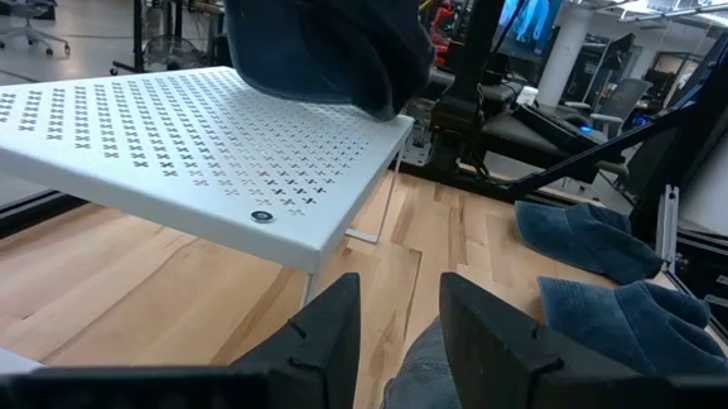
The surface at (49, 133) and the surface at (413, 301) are 0.284 metres apart.
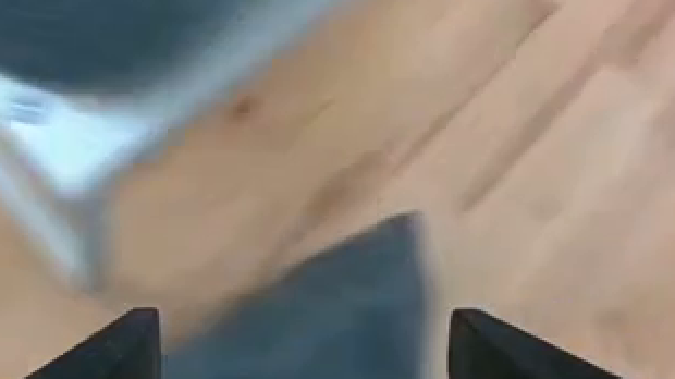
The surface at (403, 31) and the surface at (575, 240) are 0.157 metres apart.
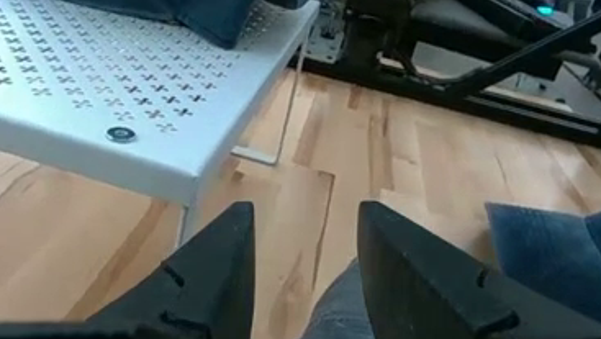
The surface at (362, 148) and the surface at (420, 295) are 0.413 metres apart.
